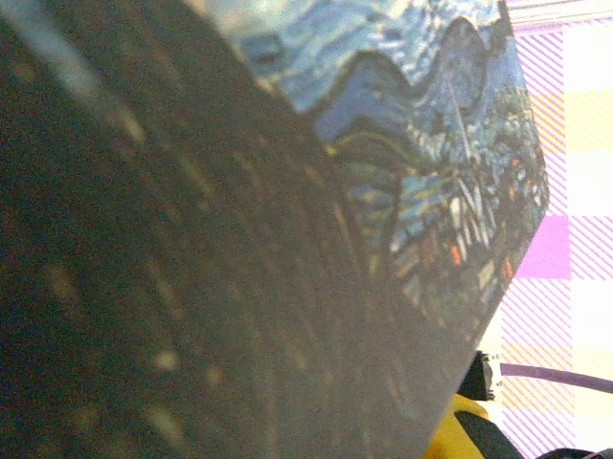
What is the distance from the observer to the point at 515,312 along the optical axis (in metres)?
0.52

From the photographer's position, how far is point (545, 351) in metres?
0.50

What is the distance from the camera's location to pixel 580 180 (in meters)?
0.51

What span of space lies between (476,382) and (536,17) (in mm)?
570

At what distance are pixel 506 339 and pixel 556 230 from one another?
16.5 cm

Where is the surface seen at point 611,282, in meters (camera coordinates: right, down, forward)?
(0.409, 0.068, 0.489)

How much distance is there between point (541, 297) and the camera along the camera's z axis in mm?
509

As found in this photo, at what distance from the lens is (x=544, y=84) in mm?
534

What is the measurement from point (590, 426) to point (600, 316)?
140 mm

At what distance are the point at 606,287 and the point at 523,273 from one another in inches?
3.91

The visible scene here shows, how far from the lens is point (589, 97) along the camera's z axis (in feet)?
1.70

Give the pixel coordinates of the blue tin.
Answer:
(431, 143)

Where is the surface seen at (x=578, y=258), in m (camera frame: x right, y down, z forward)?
(0.374, 0.038, 0.502)

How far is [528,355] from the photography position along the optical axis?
50.6 centimetres

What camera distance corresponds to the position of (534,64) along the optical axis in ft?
1.77
